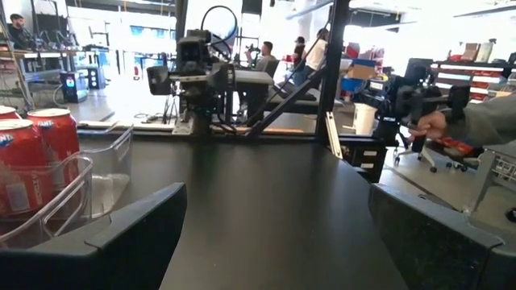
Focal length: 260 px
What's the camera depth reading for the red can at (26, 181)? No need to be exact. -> 32 centimetres
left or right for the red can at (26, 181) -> left
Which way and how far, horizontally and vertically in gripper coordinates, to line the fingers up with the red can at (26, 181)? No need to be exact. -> left: 30 centimetres, down: 9 centimetres
